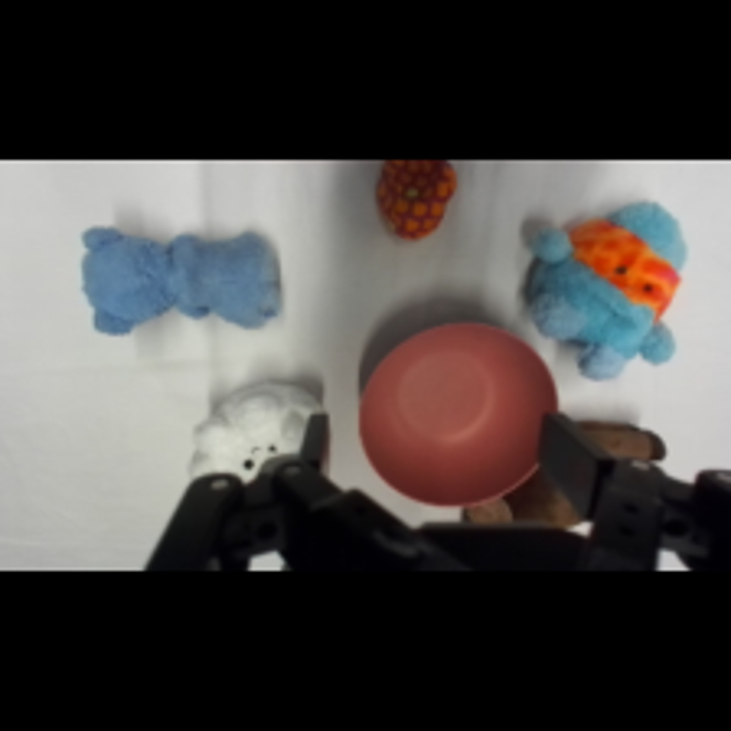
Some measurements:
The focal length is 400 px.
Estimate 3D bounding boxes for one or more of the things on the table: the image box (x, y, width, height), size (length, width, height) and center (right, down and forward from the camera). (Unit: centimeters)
blue plush toy: [82, 228, 199, 108], [14.3, 7.8, 7.1], [-14.6, -7.3, 33.9] cm
blue plush toy: [529, 202, 156, 180], [12.8, 12.1, 7.1], [20.1, -6.2, 34.4] cm
red bowl: [359, 323, 199, 183], [17.4, 16.7, 5.5], [8.6, 4.6, 38.4] cm

